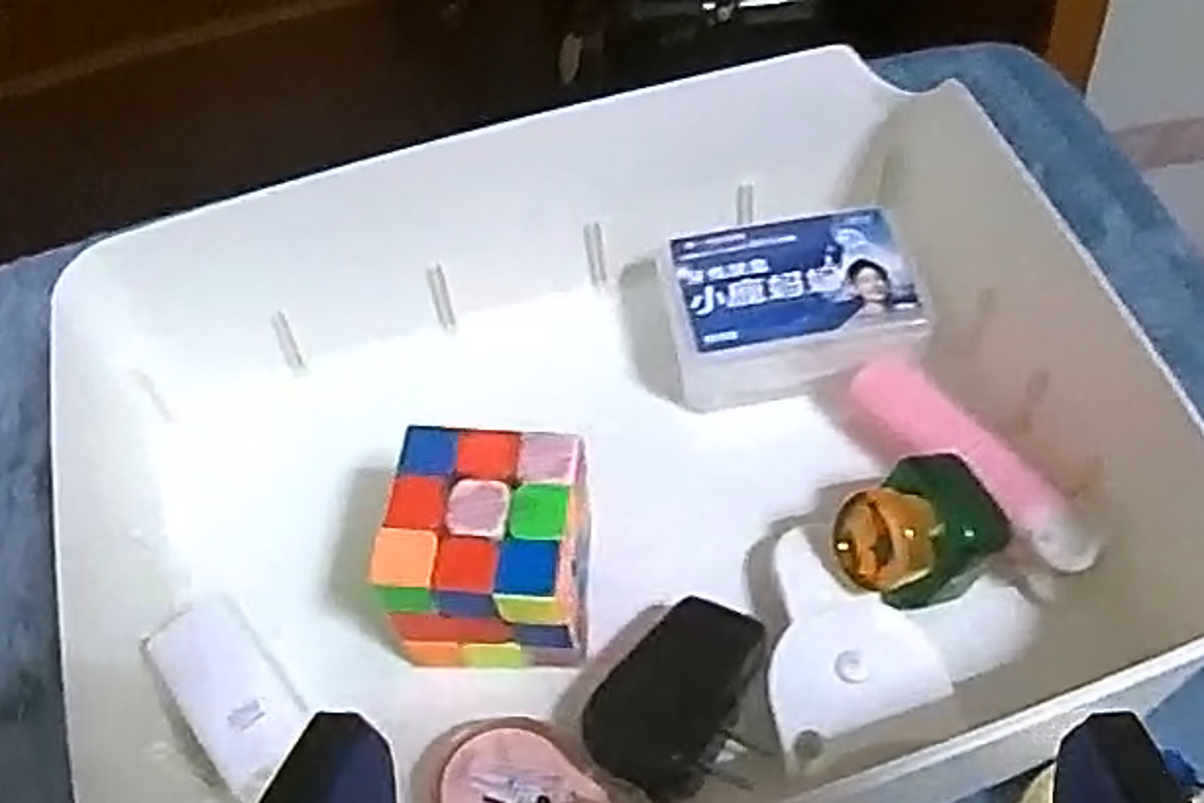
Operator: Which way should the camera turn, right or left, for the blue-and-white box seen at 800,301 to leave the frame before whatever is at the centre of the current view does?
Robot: Left.
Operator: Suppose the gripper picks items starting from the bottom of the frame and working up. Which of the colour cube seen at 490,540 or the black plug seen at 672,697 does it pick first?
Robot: The black plug.
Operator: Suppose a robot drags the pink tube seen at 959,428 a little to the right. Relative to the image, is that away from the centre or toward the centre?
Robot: Away from the centre.
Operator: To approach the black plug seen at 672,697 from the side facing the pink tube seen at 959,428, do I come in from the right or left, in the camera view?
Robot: Right.
